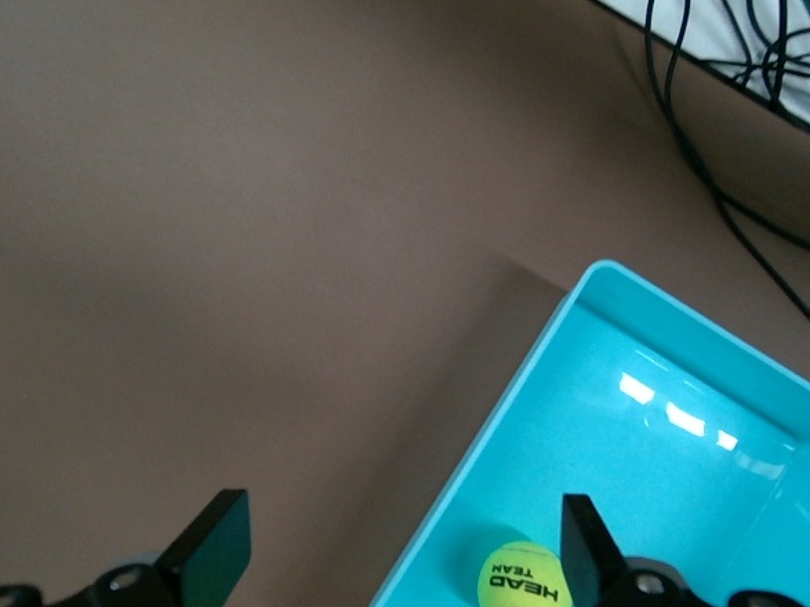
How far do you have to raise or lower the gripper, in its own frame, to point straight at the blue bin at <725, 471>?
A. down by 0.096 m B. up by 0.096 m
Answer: A.
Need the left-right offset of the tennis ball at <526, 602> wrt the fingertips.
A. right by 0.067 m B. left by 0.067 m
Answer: A.
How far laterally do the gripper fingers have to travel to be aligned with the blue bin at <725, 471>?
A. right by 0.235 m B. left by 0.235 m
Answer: A.
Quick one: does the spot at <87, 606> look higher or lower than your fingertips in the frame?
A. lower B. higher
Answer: A.
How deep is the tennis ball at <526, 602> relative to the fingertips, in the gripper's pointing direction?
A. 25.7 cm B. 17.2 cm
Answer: B.
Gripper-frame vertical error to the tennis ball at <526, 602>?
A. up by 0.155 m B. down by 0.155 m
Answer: B.
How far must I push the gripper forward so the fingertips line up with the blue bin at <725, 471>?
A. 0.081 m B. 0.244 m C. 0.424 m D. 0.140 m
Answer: B.
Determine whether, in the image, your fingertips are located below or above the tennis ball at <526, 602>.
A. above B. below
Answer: A.
